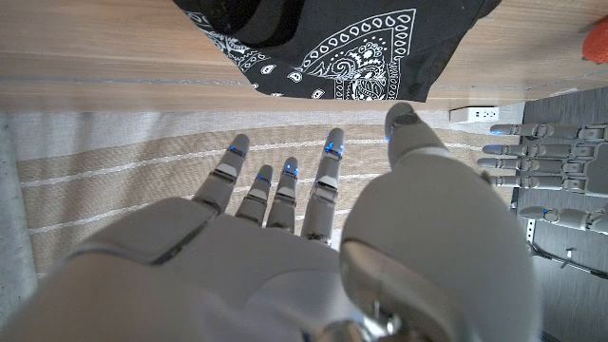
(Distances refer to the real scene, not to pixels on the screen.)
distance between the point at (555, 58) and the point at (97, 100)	818 millimeters.
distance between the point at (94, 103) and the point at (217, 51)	394 millimeters.
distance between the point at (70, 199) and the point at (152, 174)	195 millimeters.
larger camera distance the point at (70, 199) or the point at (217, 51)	The point at (70, 199).
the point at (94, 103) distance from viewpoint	446 millimeters.
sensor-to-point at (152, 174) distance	578 millimeters.
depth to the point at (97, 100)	426 millimeters.
